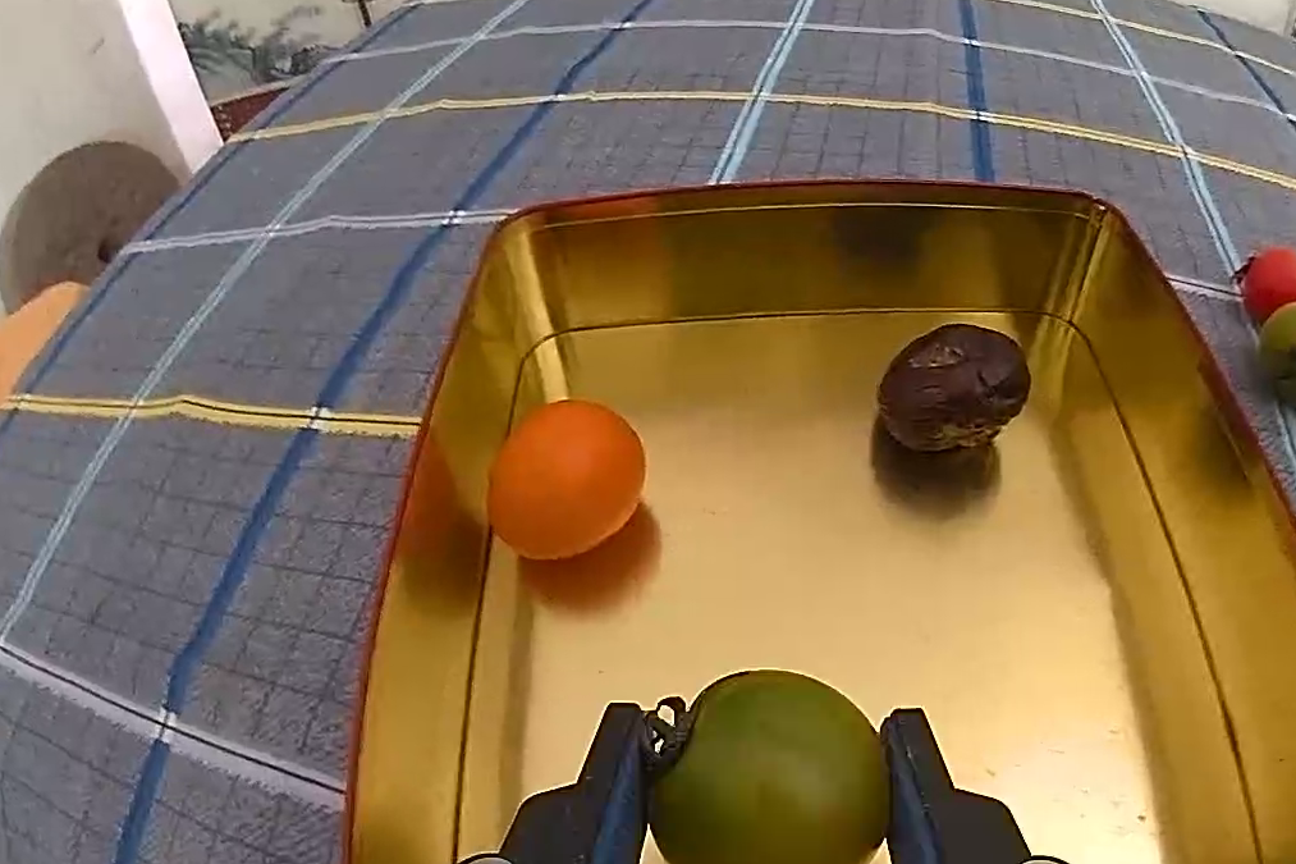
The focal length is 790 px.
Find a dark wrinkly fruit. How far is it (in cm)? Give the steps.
Location: (953, 389)
Edge pixels: (876, 393), (1030, 383)
Span in the image = √((1030 − 876)² + (393 − 383)²) = 154 px
Actual span ≈ 3.9 cm
Distance = focal length × actual span ÷ span in the image = 790 × 3.9 ÷ 154 = 20.0 cm
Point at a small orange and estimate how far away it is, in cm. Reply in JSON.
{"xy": [566, 479], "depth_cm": 16.8}
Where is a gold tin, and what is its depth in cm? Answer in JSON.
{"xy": [1242, 474], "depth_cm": 15.0}
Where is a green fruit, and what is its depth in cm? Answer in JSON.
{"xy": [769, 784], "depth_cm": 10.6}
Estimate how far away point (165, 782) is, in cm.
15.2
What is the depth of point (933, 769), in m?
0.101
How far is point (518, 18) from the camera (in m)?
0.425
